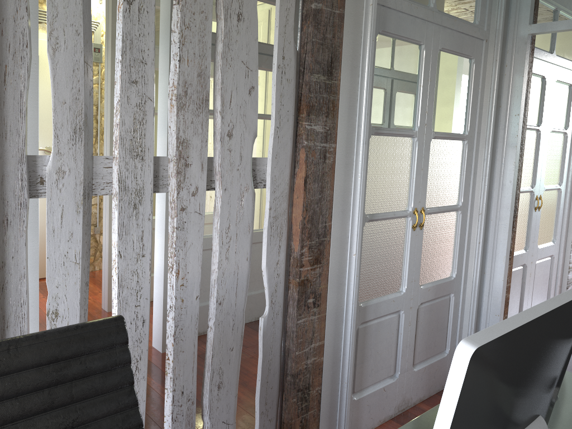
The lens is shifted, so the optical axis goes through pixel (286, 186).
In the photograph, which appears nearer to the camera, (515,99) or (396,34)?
(396,34)

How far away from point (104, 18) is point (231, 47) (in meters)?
3.71

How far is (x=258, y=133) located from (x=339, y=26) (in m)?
3.09

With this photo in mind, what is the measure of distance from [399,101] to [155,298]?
6.77 ft

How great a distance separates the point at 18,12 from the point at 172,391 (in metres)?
1.27

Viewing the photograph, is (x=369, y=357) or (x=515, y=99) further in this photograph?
(x=515, y=99)

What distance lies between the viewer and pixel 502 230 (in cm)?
299

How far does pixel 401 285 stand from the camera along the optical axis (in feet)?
8.55

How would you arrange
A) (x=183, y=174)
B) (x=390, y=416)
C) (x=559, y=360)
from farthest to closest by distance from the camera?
(x=390, y=416)
(x=183, y=174)
(x=559, y=360)

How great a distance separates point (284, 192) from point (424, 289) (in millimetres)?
1220

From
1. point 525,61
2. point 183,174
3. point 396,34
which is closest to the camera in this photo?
point 183,174

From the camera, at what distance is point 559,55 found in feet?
11.9

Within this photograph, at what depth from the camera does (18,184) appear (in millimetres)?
1314

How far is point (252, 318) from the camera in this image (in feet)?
12.9

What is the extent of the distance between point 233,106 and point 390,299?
1.36 meters

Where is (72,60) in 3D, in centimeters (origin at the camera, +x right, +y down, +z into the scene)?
(-59, -35, 137)

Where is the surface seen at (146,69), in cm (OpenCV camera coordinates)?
(-43, -36, 152)

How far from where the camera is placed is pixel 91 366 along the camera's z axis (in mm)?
1148

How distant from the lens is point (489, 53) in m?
2.87

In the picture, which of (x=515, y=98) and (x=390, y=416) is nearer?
(x=390, y=416)

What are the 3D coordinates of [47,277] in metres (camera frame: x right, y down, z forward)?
(-0.67, 0.26, 1.39)

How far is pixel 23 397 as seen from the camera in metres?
1.06

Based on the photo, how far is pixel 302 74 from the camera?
6.38 ft
